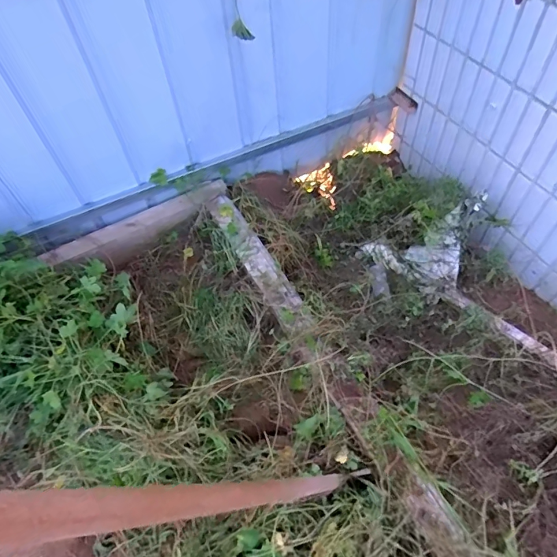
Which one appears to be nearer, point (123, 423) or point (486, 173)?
point (123, 423)

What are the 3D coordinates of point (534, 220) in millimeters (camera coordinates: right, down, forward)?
(857, -195, 1451)

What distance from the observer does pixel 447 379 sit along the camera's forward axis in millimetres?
1305

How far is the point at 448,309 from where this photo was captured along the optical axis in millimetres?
1510

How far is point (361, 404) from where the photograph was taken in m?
1.193

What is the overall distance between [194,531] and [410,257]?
1.171 meters

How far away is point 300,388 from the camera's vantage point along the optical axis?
4.568 feet

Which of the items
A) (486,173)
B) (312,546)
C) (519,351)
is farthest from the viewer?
(486,173)

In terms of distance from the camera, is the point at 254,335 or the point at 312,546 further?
the point at 254,335

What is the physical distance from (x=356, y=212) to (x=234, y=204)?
0.480 meters

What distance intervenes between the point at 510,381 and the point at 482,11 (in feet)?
3.681

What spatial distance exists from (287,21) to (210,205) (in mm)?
688

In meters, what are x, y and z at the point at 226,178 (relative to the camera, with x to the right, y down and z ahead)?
(-0.206, -0.400, 1.727)

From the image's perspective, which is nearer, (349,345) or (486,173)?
(349,345)

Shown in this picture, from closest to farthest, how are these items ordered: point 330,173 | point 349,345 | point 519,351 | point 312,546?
point 312,546 < point 349,345 < point 519,351 < point 330,173

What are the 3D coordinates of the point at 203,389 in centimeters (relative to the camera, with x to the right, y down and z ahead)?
(-22.0, 32.3, 126.5)

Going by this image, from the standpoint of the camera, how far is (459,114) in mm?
1551

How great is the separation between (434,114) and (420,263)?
1.885ft

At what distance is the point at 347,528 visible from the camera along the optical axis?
3.036 ft

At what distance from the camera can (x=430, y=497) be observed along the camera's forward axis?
105.8 centimetres

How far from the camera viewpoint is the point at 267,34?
141.3 cm

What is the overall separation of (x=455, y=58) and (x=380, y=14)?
0.297 meters

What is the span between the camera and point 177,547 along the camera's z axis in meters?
1.071
